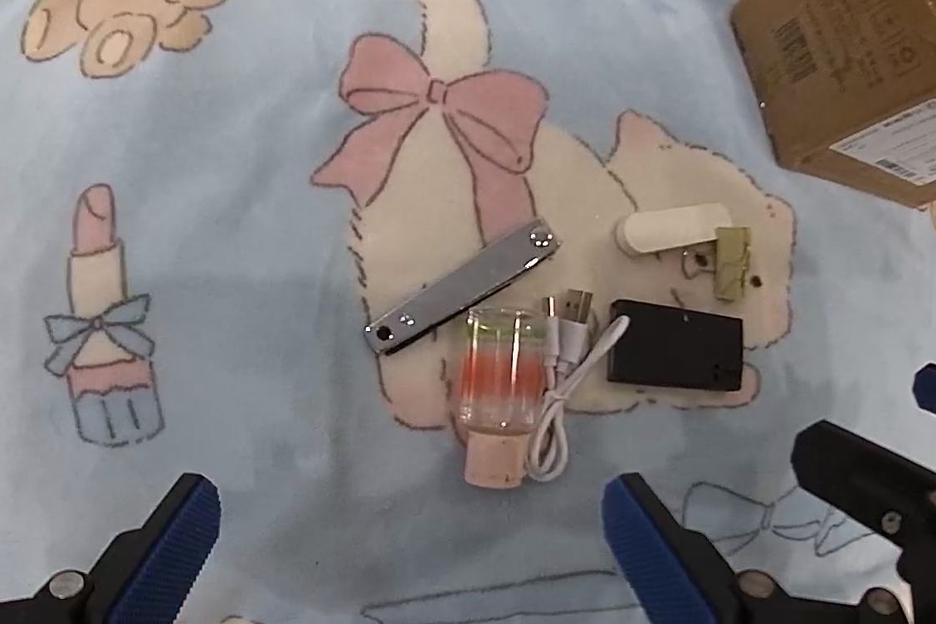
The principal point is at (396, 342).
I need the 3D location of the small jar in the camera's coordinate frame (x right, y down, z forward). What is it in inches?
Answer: (1.3, 0.6, 6.9)
